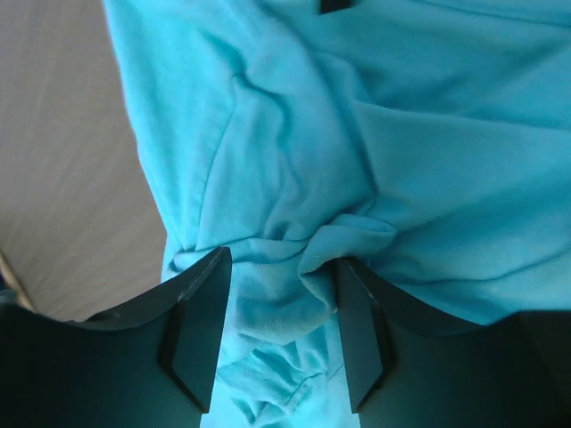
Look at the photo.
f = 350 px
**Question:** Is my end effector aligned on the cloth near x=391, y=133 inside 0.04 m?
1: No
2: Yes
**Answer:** 1: No

